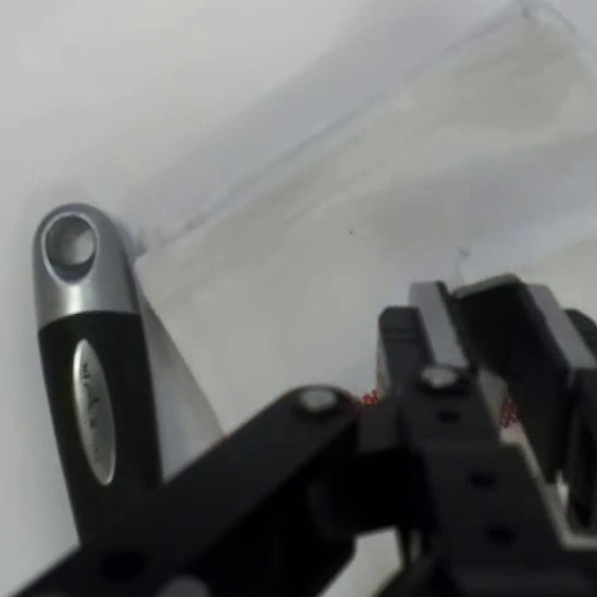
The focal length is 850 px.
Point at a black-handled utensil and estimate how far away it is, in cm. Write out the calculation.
Location: (94, 349)
Opposite edges: (43, 378), (147, 359)
Size in the image = √((147 - 43)² + (378 - 359)²) = 106 px
Actual size ≈ 2.7 cm
Distance from the camera = focal length · actual size / size in the image = 850 · 2.7 / 106 = 21.7 cm
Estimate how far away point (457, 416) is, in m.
0.12
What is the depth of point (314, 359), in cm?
22.9
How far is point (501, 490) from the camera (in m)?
0.10
